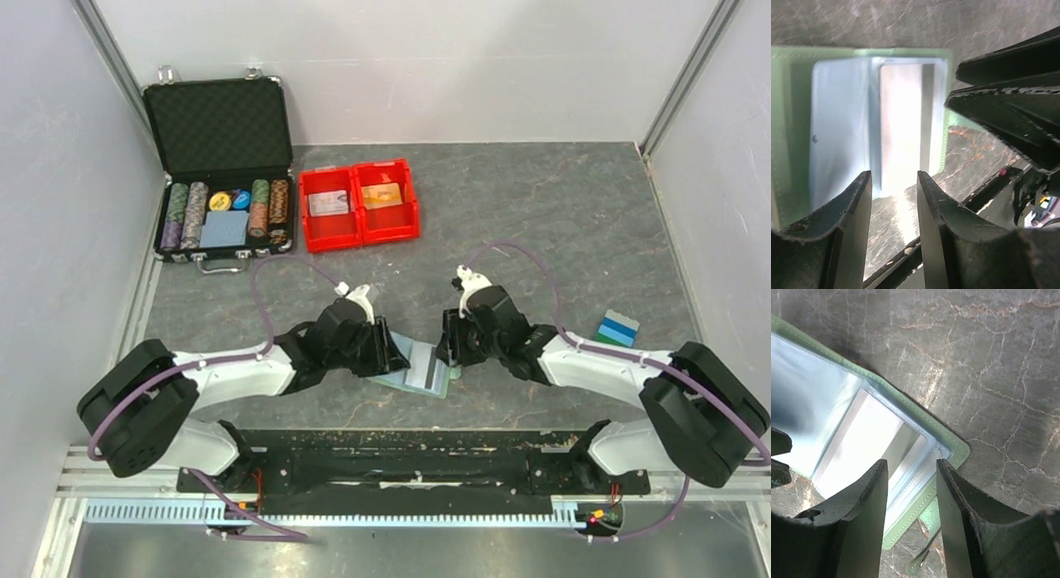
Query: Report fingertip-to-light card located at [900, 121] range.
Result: 1.8 in
